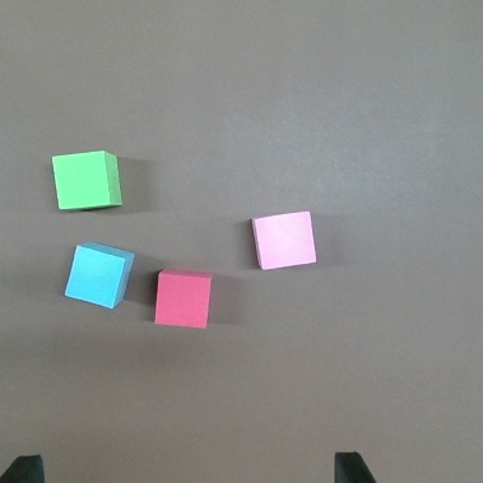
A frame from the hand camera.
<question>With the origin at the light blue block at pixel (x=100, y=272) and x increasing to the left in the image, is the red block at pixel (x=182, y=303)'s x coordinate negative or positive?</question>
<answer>Negative.</answer>
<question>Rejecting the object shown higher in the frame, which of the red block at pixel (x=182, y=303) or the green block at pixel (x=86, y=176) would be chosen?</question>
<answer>The red block.</answer>
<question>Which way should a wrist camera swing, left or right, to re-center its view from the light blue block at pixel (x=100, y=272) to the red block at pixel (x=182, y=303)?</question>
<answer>Right.</answer>
